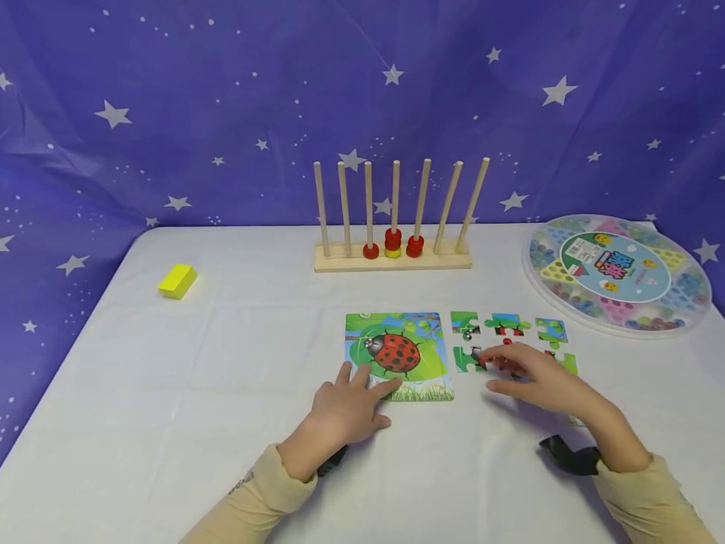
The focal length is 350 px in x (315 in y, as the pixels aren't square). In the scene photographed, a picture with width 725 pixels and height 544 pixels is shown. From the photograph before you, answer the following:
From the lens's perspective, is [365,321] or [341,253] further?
[341,253]

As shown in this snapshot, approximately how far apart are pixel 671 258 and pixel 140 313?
2.954ft

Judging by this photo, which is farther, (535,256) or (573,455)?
(535,256)

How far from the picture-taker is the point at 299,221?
71.0 cm

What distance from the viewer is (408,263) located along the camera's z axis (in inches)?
24.44

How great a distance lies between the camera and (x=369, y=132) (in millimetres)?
540

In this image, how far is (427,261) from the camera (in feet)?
2.05

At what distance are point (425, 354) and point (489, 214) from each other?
352mm

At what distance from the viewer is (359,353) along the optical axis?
1.689 feet

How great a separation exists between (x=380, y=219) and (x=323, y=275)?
0.18 m

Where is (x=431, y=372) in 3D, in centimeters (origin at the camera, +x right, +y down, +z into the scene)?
(9.7, 15.6, 49.6)

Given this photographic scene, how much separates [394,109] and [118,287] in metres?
0.56

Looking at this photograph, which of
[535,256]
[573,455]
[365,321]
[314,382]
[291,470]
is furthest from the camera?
[535,256]

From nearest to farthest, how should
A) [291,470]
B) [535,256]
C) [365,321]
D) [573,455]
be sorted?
[291,470] → [573,455] → [365,321] → [535,256]

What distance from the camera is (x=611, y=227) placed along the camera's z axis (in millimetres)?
668

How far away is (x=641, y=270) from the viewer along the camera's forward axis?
0.59 m

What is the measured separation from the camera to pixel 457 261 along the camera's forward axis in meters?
0.62

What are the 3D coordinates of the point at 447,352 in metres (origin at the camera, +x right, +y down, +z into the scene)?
(0.123, 0.131, 0.516)

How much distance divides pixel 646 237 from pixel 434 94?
1.605 ft

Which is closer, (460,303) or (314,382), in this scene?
(314,382)

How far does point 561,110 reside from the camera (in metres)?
0.53

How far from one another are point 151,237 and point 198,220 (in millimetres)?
95

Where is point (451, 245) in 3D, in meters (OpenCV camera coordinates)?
(0.164, -0.055, 0.652)
